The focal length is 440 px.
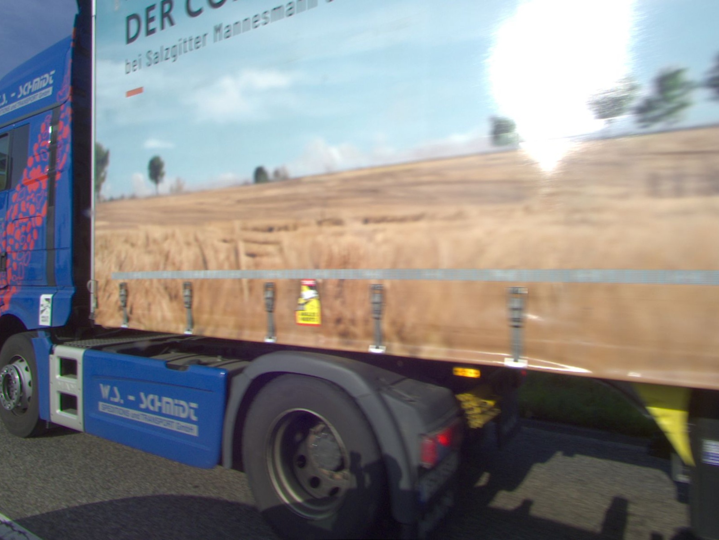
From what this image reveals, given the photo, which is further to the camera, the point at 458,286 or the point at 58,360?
the point at 58,360

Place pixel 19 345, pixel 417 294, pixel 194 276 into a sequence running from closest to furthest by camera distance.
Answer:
pixel 417 294 → pixel 194 276 → pixel 19 345

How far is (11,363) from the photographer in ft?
14.5

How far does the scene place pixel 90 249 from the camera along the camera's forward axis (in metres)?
4.04

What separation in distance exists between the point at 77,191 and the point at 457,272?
3.65 meters

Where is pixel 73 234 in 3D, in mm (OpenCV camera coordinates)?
(-2436, -289, 3789)

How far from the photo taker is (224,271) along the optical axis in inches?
103

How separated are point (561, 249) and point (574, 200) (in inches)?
12.7

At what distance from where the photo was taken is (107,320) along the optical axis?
3307 mm

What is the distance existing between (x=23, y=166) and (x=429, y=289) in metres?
4.17

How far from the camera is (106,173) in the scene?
3317 mm

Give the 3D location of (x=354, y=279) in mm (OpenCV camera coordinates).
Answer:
(-22, 45, 2160)

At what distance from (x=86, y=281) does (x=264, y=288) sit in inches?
90.1

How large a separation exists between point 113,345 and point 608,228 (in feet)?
12.4

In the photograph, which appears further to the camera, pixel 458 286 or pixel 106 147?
pixel 106 147

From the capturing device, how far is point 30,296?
4037 mm

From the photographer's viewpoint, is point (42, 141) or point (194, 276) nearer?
point (194, 276)

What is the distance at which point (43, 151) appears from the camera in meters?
4.05

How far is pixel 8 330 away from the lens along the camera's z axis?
4750mm

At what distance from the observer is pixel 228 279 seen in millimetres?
2668

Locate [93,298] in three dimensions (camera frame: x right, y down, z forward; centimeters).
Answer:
(-203, 21, 339)

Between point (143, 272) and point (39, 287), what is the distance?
1.74 metres

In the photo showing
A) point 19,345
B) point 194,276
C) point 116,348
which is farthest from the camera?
point 19,345
